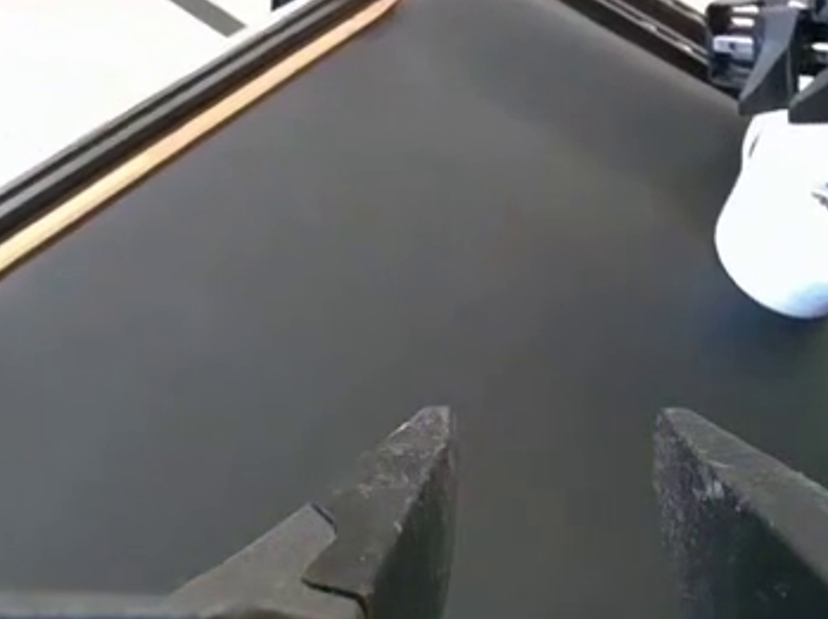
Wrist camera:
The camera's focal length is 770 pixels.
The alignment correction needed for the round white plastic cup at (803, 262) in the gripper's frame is 19.0 cm to the right and 8.2 cm down.
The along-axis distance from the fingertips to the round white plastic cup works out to 38.5 cm.
